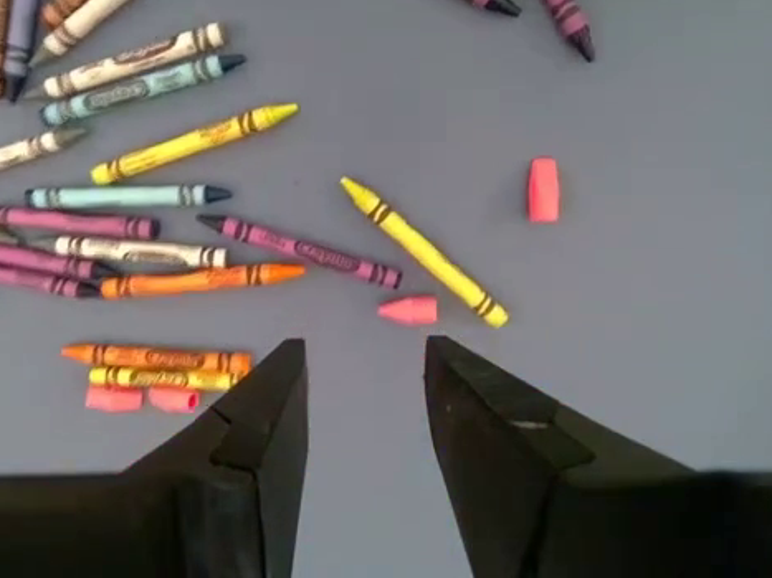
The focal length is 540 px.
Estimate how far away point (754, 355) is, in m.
0.228
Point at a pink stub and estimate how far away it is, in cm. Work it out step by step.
Location: (409, 311)
Opposite edges: (377, 310), (437, 310)
Apparent span = 437 - 377 = 60 px
Real span ~ 2.5 cm
Distance = focal length * real span / apparent span = 540 * 2.5 / 60 = 22.5 cm
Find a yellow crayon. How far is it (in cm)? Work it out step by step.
Location: (422, 253)
Opposite edges: (341, 178), (505, 323)
Apparent span = sqrt((505 - 341)**2 + (323 - 178)**2) = 219 px
Real span ~ 9.3 cm
Distance = focal length * real span / apparent span = 540 * 9.3 / 219 = 22.9 cm
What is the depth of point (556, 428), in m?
0.068
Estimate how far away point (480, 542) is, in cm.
8.0
